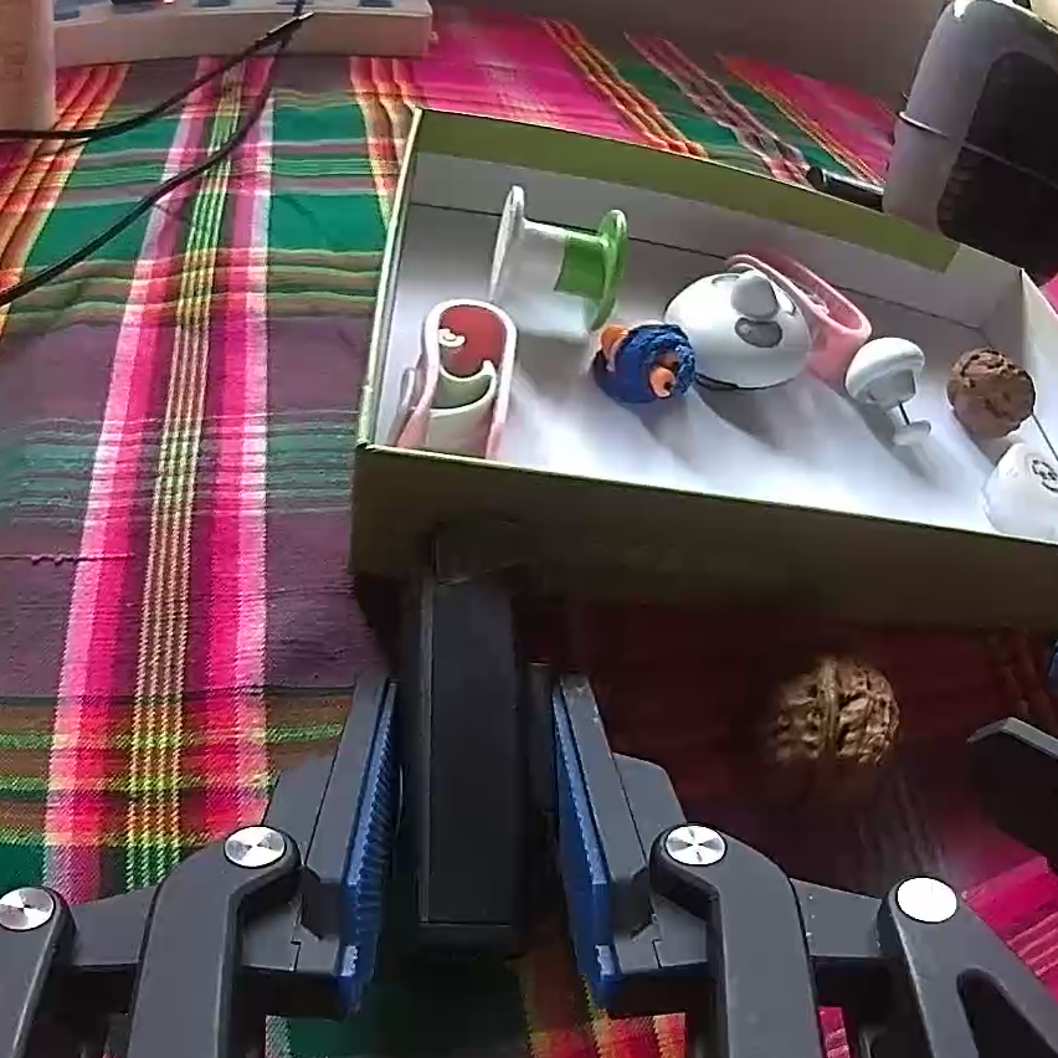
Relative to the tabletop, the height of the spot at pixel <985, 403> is two centimetres.
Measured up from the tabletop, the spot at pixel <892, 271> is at two centimetres.
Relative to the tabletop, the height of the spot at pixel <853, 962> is five centimetres.
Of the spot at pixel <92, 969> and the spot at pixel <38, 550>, the spot at pixel <92, 969> is higher.
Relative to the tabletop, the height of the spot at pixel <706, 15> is two centimetres.
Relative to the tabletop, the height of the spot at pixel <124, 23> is two centimetres.
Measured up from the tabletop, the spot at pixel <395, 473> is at three centimetres.
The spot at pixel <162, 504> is zero centimetres above the tabletop.
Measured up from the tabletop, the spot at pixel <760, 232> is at two centimetres.
